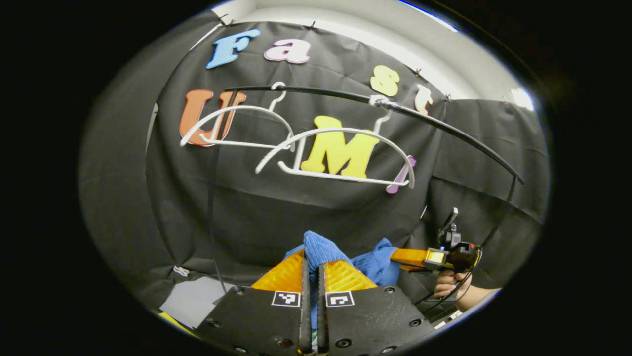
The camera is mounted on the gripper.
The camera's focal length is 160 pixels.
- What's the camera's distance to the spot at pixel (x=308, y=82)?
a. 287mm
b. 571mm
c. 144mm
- b
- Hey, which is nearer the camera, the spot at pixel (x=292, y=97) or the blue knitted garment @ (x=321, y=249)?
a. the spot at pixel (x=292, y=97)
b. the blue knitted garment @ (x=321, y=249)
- b
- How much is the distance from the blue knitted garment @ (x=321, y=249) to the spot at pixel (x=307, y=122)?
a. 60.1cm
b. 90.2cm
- a
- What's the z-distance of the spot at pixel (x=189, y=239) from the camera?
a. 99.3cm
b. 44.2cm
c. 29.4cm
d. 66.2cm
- d
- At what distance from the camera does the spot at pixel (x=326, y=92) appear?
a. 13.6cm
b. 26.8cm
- b
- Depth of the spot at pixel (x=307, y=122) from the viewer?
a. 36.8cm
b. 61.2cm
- b
